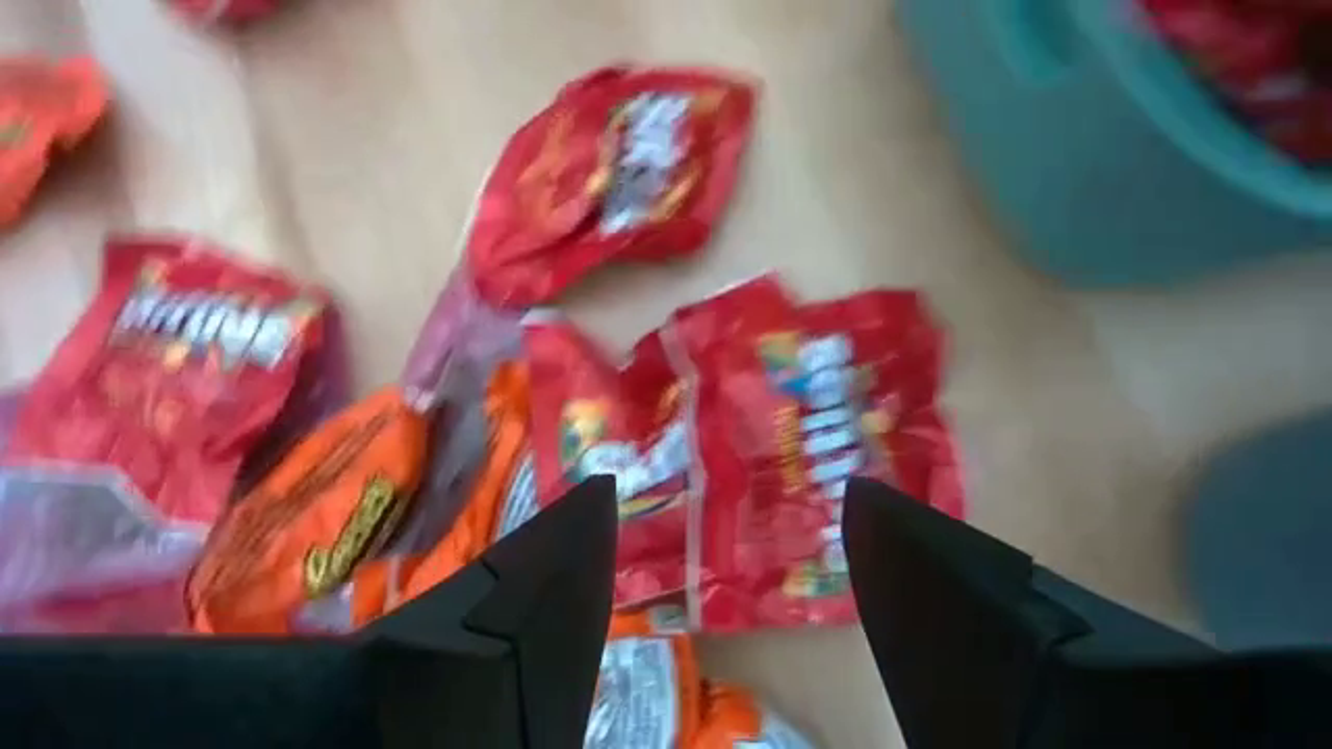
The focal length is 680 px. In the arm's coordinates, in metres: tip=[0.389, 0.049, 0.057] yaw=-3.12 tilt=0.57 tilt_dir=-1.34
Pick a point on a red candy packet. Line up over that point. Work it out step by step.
Red candy packet: at (155, 398)
Going straight down, the gripper lands at: (740, 496)
Error right in the image ≈ -0.146 m
Error up in the image ≈ 0.022 m
Image right, in the arm's axes = (cos(yaw), sin(yaw)) = (cos(-3.12), sin(-3.12)) = (-1.000, -0.022)
Image up, in the arm's axes = (-sin(yaw), cos(yaw)) = (0.022, -1.000)
Move = error right · image right + error up · image up = -0.146 · (-1.000, -0.022) + 0.022 · (0.022, -1.000) = (0.146, -0.019) m
New position = tip + move = (0.389, 0.049) + (0.146, -0.019) = (0.535, 0.030) m
Distance to move = √(0.146² + (-0.019)²) = 0.147 m
Lined up before moving (within 0.02 m)? 0.147 ≥ 0.02, so no
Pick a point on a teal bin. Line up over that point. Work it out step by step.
Teal bin: at (1139, 194)
Going straight down, the gripper lands at: (740, 496)
Error right in the image ≈ 0.072 m
Error up in the image ≈ 0.051 m
Image right, in the arm's axes = (cos(yaw), sin(yaw)) = (cos(-3.12), sin(-3.12)) = (-1.000, -0.022)
Image up, in the arm's axes = (-sin(yaw), cos(yaw)) = (0.022, -1.000)
Move = error right · image right + error up · image up = 0.072 · (-1.000, -0.022) + 0.051 · (0.022, -1.000) = (-0.071, -0.053) m
New position = tip + move = (0.389, 0.049) + (-0.071, -0.053) = (0.318, -0.004) m
Distance to move = √((-0.071)² + (-0.053)²) = 0.089 m
Lined up before moving (within 0.02 m)? 0.089 ≥ 0.02, so no
